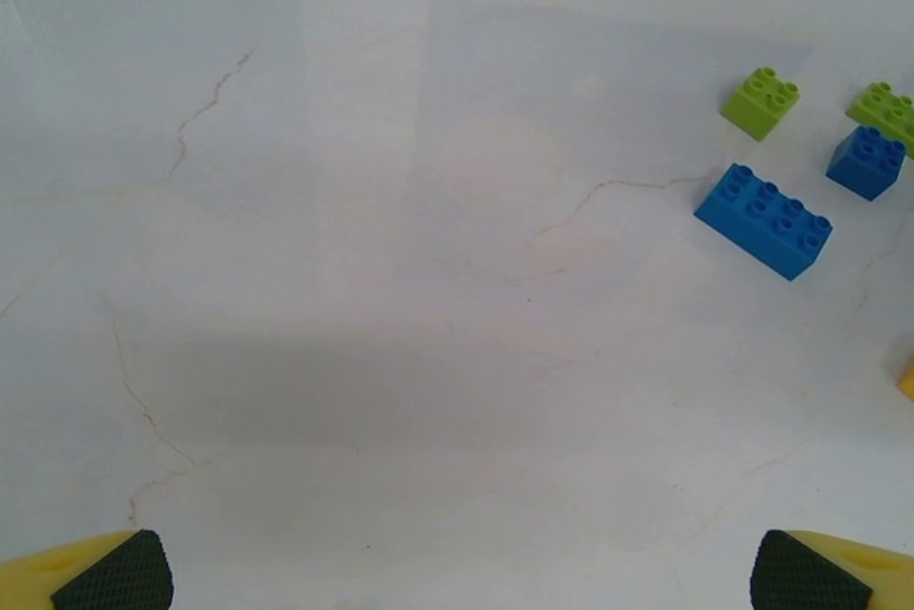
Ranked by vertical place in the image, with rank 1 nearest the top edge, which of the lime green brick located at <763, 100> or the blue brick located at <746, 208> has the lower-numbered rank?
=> the lime green brick
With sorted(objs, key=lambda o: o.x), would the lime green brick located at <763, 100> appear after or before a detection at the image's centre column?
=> after
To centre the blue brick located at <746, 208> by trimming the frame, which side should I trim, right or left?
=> left
